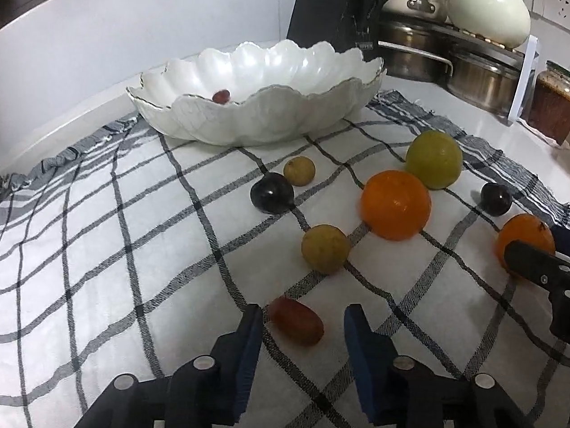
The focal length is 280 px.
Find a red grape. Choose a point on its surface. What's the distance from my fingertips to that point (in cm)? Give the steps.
Where the fingertips would meet: at (302, 312), depth ≈ 13.1 cm
Red grape: at (296, 321), depth ≈ 12.3 cm
Ahead = object depth - fingertip depth = 12.3 - 13.1 = -0.8 cm
Right of the fingertips ≈ -0.3 cm
Down from the fingertips ≈ 0.2 cm
Total distance = sqrt(ahead^2 + right^2 + down^2) = sqrt((-0.8)^2 + (-0.3)^2 + 0.2^2) = 0.9 cm
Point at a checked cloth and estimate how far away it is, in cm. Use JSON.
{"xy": [82, 250], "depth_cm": 16.4}
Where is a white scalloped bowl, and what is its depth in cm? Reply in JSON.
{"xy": [262, 115], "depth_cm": 18.7}
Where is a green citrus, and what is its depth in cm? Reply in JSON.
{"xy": [433, 159], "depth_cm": 18.5}
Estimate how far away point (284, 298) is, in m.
0.13
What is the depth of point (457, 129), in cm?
28.5
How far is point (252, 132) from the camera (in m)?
0.21
